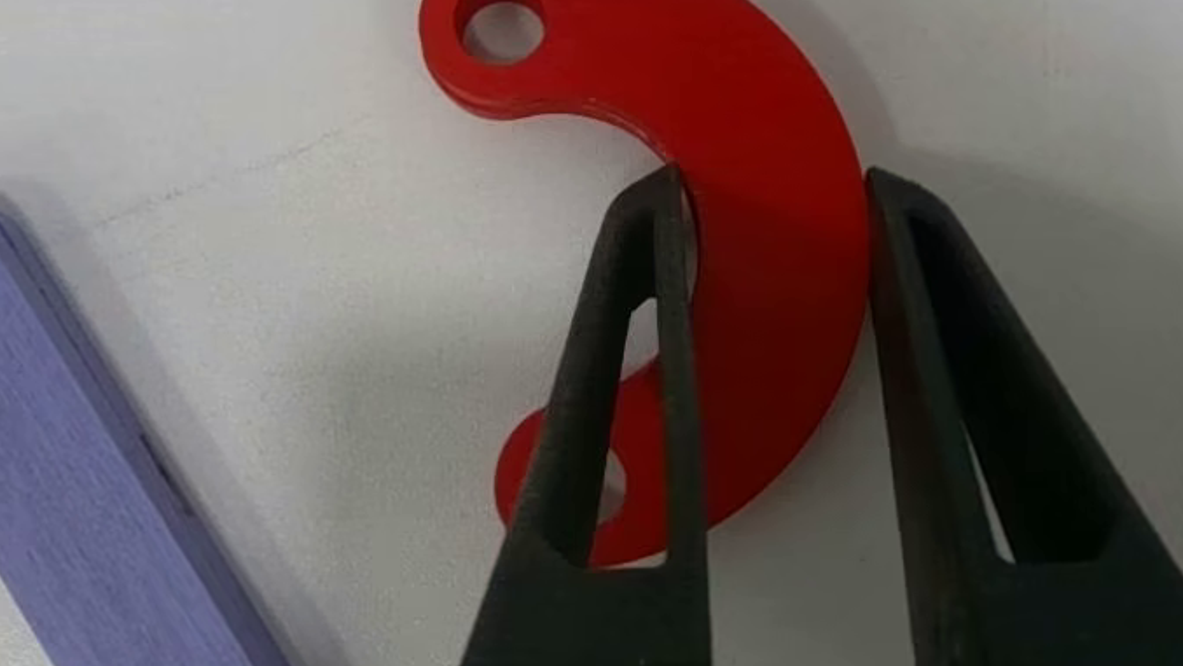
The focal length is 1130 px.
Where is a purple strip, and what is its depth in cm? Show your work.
Location: (88, 528)
Edge pixels: (12, 597), (182, 493)
Size in the image = sqrt((182 - 12)^2 + (597 - 493)^2) = 199 px
Physical size: about 2.0 cm
Depth = focal length * physical size / size in the image = 1130 * 2.0 / 199 = 11.4 cm
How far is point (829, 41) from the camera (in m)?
0.128
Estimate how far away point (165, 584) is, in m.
0.118
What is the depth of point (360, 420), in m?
0.126
